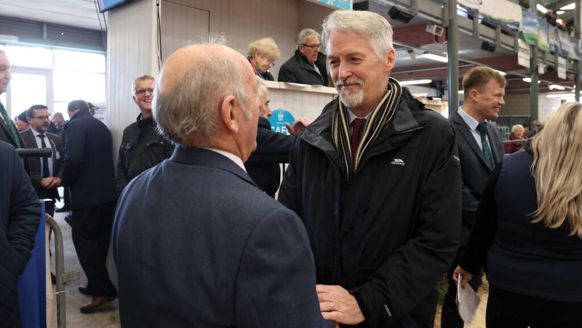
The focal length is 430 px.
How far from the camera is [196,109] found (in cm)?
94

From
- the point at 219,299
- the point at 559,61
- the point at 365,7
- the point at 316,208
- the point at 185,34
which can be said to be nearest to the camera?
the point at 219,299

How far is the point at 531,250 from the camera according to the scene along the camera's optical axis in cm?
197

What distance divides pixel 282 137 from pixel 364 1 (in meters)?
4.02

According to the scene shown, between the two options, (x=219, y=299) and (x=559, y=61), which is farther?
(x=559, y=61)

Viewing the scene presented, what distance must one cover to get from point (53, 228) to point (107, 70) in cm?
268

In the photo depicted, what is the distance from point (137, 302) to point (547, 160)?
1.81m

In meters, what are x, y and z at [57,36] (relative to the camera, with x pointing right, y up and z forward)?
(-6.35, 3.46, 11.59)

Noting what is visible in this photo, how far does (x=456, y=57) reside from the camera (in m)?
7.87

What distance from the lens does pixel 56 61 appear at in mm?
11727

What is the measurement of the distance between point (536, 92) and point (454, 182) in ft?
41.1

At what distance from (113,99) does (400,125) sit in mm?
3549

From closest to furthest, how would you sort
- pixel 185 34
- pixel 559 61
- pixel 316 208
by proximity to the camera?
pixel 316 208, pixel 185 34, pixel 559 61

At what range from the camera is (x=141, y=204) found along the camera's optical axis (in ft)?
3.25

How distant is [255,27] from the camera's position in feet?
18.5

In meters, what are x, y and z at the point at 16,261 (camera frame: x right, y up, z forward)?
(-1.27, -0.45, 1.97)

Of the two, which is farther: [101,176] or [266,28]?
[266,28]

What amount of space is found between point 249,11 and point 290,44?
0.79 metres

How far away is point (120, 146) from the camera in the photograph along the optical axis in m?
3.67

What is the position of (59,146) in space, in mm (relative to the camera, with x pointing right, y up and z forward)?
(-3417, 252, 6312)

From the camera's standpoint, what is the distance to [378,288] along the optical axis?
1428 mm

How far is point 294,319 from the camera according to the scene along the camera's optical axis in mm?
861

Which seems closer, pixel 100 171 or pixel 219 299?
pixel 219 299
